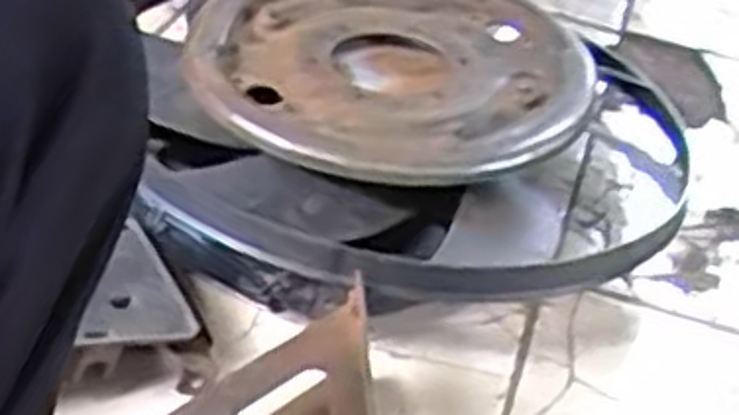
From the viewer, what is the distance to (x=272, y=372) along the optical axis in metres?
0.696

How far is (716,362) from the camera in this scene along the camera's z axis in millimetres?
824

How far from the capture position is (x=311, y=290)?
0.755 metres

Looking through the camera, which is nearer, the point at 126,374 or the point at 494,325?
the point at 126,374

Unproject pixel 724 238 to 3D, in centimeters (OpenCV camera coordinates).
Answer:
(26.3, 2.3, 90.9)

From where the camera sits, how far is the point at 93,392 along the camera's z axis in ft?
2.401

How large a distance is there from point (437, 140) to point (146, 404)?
249 millimetres

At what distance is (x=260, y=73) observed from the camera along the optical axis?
83.9 centimetres

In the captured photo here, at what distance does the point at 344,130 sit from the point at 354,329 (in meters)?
0.148

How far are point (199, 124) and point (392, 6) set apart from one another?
19.8 centimetres

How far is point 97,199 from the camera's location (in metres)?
0.372

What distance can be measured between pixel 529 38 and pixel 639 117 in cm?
15.0

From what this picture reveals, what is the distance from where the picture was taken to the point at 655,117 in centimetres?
97.8

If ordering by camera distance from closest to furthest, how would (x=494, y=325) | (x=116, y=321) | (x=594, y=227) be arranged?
(x=116, y=321)
(x=494, y=325)
(x=594, y=227)

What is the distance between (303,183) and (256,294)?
0.260 feet

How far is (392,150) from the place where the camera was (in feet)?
2.505

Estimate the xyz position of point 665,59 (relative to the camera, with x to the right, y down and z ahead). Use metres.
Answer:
(0.257, -0.129, 1.058)

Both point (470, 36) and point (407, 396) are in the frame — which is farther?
point (470, 36)

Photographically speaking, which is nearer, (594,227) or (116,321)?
(116,321)

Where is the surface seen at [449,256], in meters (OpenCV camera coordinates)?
(0.047, 0.029, 0.720)

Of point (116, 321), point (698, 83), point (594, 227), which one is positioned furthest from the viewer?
point (698, 83)

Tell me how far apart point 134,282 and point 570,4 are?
1.820 feet

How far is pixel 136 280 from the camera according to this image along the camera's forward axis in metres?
0.773
